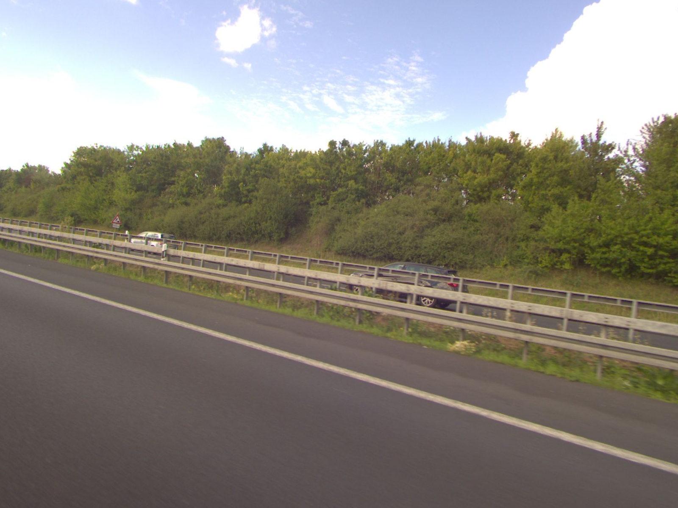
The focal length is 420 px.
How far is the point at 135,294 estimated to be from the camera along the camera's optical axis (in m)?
10.7

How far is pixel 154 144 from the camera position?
63962 mm

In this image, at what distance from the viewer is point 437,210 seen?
110ft

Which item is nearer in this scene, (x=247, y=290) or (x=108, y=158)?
(x=247, y=290)

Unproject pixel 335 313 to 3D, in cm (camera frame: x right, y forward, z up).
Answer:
(-8, 1121, -155)

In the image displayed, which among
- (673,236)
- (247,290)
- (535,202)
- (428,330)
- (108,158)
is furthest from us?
(108,158)

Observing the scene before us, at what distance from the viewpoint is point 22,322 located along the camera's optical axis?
20.9 feet

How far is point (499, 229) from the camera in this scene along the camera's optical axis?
100.0 feet

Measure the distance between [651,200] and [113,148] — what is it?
225 ft

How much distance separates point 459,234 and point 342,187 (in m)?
15.9

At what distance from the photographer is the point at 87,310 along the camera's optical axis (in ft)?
25.7

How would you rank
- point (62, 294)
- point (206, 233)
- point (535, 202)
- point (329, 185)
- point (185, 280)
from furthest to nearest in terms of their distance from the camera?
1. point (206, 233)
2. point (329, 185)
3. point (535, 202)
4. point (185, 280)
5. point (62, 294)

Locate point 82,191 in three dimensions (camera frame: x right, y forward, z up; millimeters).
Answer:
(-35229, 58511, 8205)

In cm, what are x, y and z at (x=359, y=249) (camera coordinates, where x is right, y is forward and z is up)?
(170, 3444, 33)

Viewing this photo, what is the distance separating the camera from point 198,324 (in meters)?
7.94

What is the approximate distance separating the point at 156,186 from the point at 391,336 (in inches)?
2070

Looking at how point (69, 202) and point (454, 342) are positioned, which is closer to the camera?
point (454, 342)

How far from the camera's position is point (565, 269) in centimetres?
2770

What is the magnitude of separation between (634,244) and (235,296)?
2331 centimetres

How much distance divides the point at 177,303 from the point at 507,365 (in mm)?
7458

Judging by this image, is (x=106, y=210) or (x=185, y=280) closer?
(x=185, y=280)

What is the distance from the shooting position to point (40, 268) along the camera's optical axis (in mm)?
14239

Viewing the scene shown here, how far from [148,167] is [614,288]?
5432 cm
